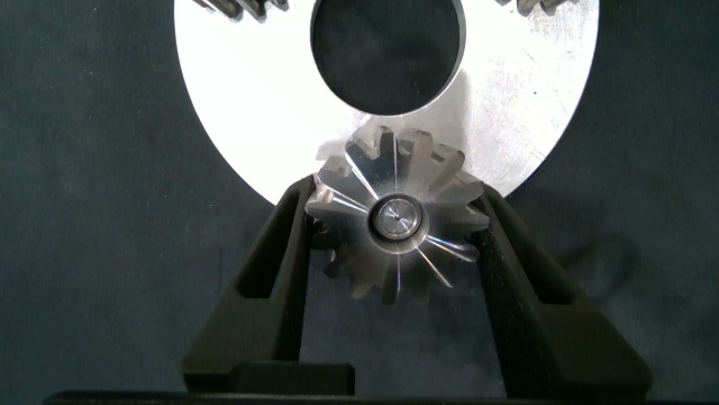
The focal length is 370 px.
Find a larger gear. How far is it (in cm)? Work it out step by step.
Pixel: (396, 192)
Edge pixels: (329, 249), (473, 177)
Size in pixels = √((473 − 329)² + (249 − 177)²) = 161 px
Actual size ≈ 4.7 cm
Distance from the camera = focal length × actual size / size in pixels = 370 × 4.7 / 161 = 10.8 cm
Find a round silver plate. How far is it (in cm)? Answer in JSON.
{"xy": [281, 124], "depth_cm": 12.4}
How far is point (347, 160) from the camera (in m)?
0.104
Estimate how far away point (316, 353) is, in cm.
15.3
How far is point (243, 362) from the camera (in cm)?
6.5
